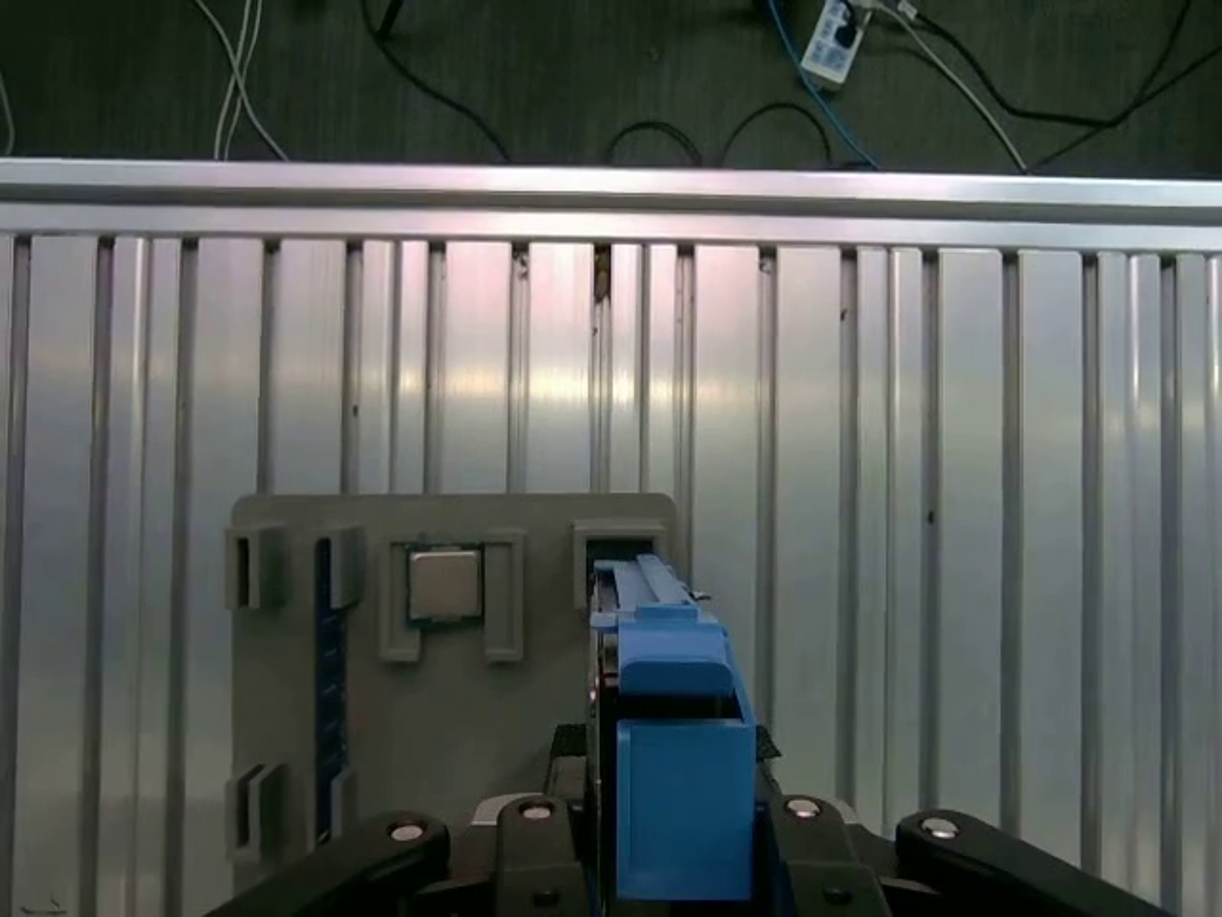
Q: Is the small square processor chip's width bigger than 1.4 cm? (yes/no)
A: Yes.
Q: Find which of the small square processor chip and the blue plastic bracket lies farther from the camera. Answer in a sentence.
A: I'd go with the small square processor chip.
Q: Report the depth value at the thin blue-edged memory stick. Answer in a sentence.
A: That's 33.4 cm.
